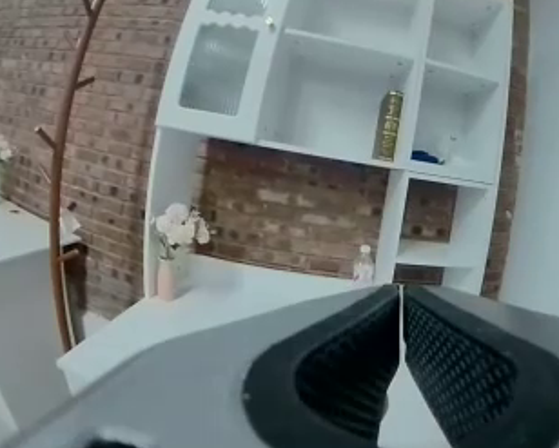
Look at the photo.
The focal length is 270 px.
Query: How far are the point at (378,136) and the point at (429,24) from each other, in cm? No need to be exact. Spell it out.
Result: thirty-nine centimetres
Query: Give me the range from the camera to the point at (472,48). Answer in cm. No need to be exact. Spell it out.
Result: seventy-one centimetres
Query: Less than 50 centimetres from the camera: is that where the point at (436,133) is? True or false?
Result: false
Query: In this picture, how far from the camera is the point at (429,24), in cm? No need to be exact. Spell it out.
Result: fifty-six centimetres
Query: depth of the point at (378,136)
Answer in cm. No need to be exact. Spell it out.
Result: eighty centimetres
Query: How far does the point at (343,253) sit from the point at (480,9), in cm? No need to be exact. Spell it out.
Result: one hundred four centimetres
Query: Can you estimate how far the point at (195,283) is from the point at (472,48), in cm? No need to be exact. Spell it out.
Result: one hundred thirty-six centimetres
